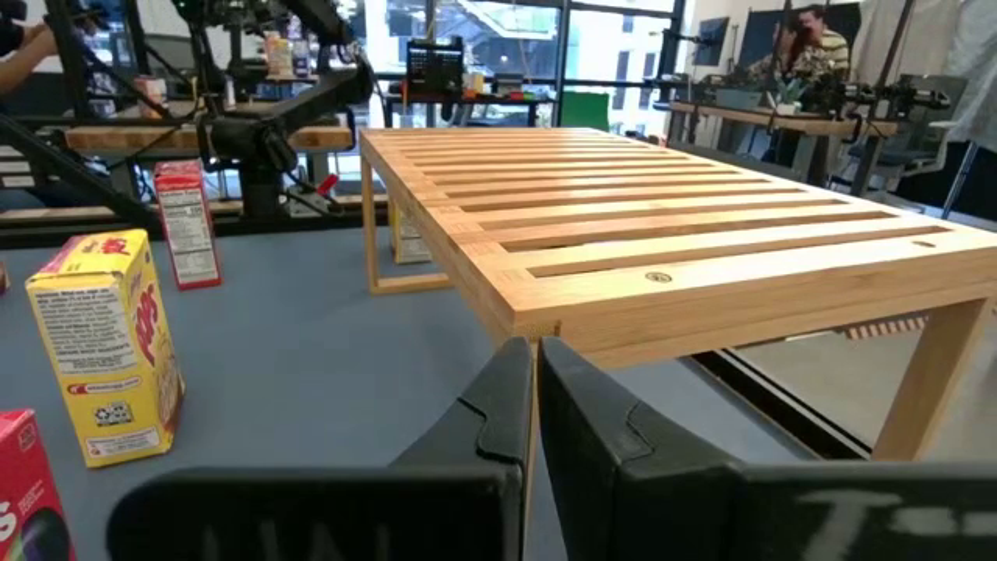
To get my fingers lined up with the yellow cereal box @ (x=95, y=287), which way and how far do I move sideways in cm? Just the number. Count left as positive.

21.6

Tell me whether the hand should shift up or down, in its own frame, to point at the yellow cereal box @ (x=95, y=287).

down

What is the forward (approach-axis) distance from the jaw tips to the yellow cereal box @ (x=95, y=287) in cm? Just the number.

14.4

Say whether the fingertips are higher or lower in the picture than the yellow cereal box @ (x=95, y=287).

lower

